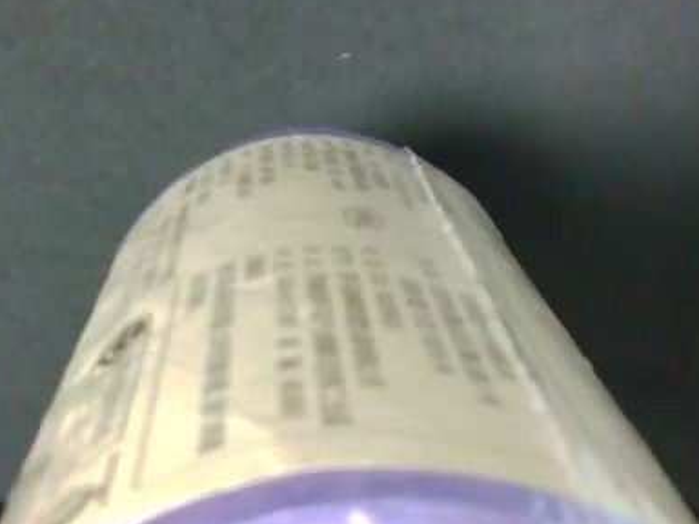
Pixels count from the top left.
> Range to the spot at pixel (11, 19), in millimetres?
Looking through the camera, the spot at pixel (11, 19) is about 237 millimetres away.
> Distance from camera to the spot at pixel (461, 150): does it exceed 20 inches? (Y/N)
N
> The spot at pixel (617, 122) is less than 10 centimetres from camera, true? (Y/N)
N
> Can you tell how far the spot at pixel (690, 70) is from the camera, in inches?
The depth of the spot at pixel (690, 70) is 9.9 inches.
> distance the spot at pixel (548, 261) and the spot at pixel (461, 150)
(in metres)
A straight line from the spot at pixel (548, 261) to the spot at pixel (461, 150) would be 0.033 metres long.
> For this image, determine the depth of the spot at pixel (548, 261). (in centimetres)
The camera is separated from the spot at pixel (548, 261) by 25.8 centimetres.
